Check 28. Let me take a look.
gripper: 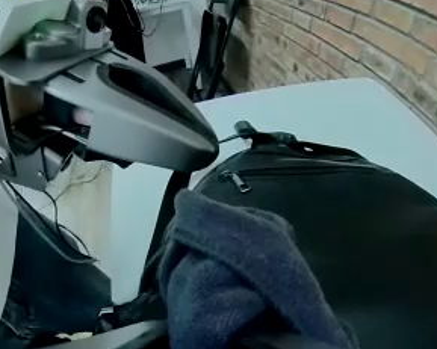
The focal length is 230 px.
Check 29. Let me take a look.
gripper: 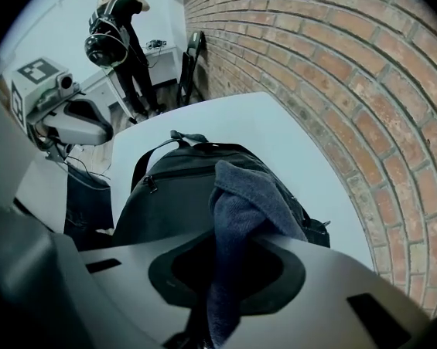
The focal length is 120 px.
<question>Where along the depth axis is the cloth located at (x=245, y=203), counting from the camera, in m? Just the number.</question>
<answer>0.080</answer>
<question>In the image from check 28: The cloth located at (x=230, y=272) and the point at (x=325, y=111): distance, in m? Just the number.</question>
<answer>0.422</answer>
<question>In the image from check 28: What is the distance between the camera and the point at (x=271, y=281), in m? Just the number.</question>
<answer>0.076</answer>
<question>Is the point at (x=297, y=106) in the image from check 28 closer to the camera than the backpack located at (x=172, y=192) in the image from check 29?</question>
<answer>No.</answer>
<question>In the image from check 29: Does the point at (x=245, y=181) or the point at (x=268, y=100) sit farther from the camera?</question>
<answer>point at (x=268, y=100)</answer>
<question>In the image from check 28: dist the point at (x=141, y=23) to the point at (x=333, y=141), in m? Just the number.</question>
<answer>1.517</answer>
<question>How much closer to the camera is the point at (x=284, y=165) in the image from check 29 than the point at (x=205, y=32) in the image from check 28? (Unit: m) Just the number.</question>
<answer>1.129</answer>
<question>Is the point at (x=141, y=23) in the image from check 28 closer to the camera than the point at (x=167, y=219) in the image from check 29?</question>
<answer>No.</answer>
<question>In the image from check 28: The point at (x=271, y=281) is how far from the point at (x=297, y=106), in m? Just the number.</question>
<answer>0.410</answer>
